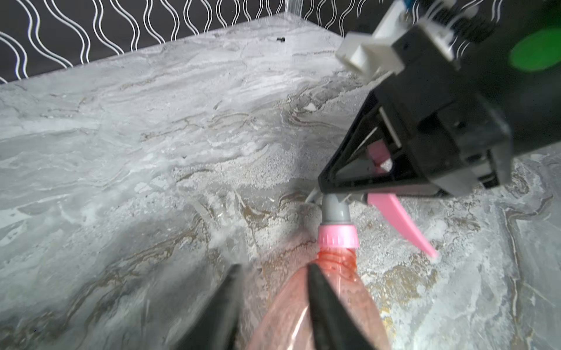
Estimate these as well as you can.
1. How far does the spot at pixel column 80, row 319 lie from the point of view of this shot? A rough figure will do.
14 cm or so.
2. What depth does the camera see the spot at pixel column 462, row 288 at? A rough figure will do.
Roughly 18 cm from the viewpoint.
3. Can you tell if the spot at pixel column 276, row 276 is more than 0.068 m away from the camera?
yep
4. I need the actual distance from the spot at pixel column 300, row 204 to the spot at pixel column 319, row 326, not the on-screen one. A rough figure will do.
Around 14 cm.
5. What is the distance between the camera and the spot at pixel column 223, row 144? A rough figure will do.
I'd say 25 cm.
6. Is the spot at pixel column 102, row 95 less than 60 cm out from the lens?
yep
